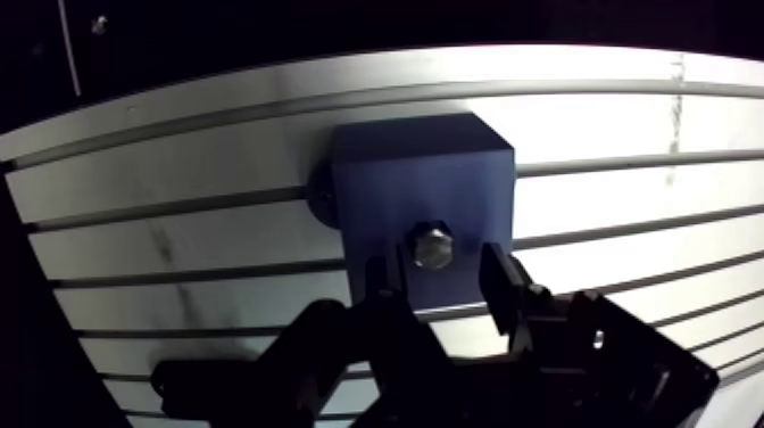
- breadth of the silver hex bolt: 1.7 centimeters
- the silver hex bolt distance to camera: 17.6 centimeters
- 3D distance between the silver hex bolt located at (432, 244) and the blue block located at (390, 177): 3.2 centimeters
